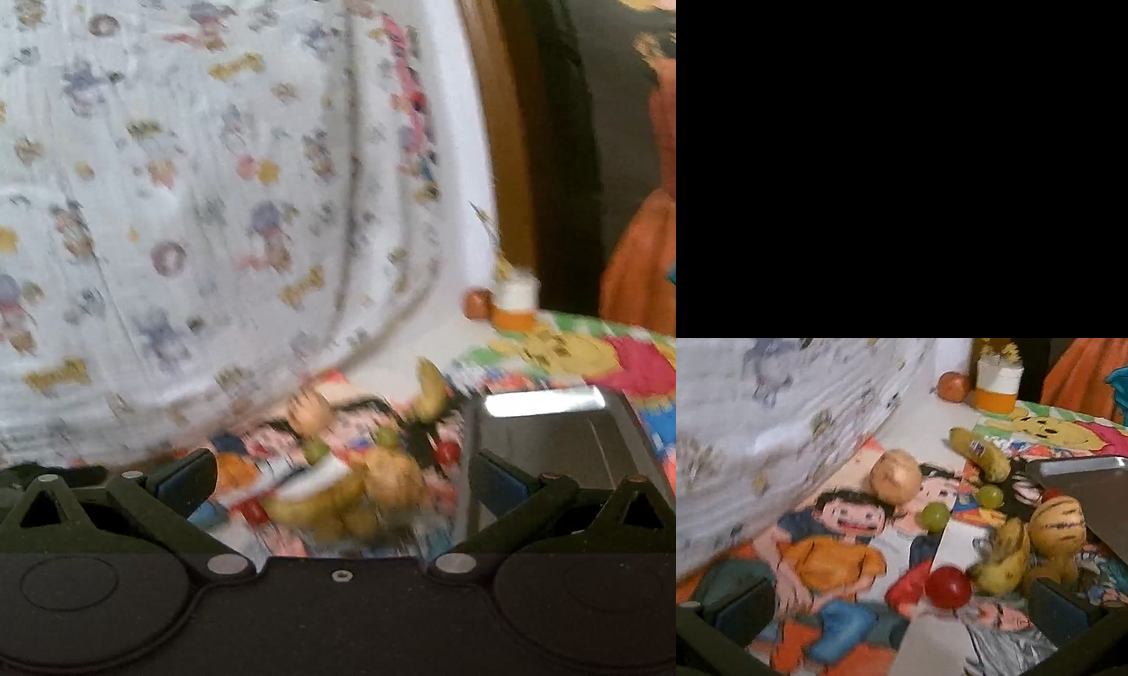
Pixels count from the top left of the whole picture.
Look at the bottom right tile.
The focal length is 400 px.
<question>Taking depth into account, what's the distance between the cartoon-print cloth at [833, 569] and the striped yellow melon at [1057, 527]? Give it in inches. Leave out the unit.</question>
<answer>7.1</answer>
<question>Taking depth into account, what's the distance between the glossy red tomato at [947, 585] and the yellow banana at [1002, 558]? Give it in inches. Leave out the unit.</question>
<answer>1.9</answer>
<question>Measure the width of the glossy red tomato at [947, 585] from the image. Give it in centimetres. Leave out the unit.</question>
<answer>3.0</answer>
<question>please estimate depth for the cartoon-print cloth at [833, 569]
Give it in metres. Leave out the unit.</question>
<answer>0.286</answer>
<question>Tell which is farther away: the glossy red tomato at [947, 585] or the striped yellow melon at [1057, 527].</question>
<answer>striped yellow melon</answer>
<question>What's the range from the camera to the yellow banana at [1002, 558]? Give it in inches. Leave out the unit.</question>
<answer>10.7</answer>
